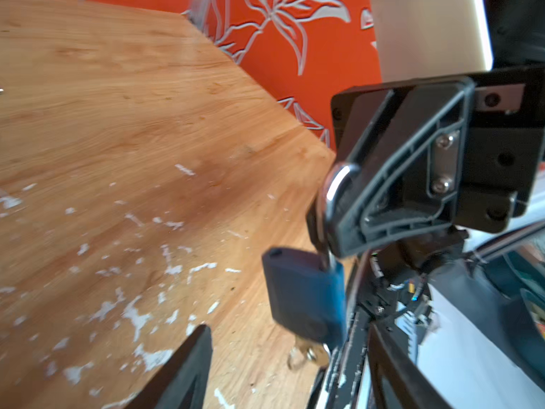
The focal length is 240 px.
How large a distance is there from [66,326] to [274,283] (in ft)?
0.698

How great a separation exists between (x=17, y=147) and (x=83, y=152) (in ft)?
0.179

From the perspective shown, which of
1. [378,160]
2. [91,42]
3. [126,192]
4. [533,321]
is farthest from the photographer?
[533,321]

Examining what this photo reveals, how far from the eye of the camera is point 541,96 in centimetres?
8.8

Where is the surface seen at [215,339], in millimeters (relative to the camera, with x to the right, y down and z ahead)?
(-57, 129, 252)

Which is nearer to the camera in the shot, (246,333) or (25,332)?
(25,332)

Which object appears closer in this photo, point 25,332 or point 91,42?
point 25,332

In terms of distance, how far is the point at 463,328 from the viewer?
0.446 meters

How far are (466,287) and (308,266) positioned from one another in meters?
0.657

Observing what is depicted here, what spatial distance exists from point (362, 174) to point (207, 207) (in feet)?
0.925

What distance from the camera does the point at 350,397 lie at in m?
0.280

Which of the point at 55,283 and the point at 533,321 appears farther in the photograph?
the point at 533,321

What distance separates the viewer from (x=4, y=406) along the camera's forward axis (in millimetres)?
176

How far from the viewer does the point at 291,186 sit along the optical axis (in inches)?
18.02

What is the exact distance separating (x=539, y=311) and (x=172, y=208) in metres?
0.808

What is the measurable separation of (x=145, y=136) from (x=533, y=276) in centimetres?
107.1

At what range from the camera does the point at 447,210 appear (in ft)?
0.380

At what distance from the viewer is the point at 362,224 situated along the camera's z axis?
8.8cm

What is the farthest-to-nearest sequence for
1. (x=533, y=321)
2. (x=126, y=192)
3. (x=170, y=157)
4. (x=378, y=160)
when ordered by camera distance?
(x=533, y=321) → (x=170, y=157) → (x=126, y=192) → (x=378, y=160)

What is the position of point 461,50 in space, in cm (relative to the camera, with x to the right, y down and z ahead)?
(8.7, -6.6, 10.3)

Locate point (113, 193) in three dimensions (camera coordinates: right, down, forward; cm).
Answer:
(-18.6, -1.3, 29.4)

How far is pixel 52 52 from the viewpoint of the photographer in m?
0.376

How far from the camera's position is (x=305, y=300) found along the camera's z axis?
95 mm
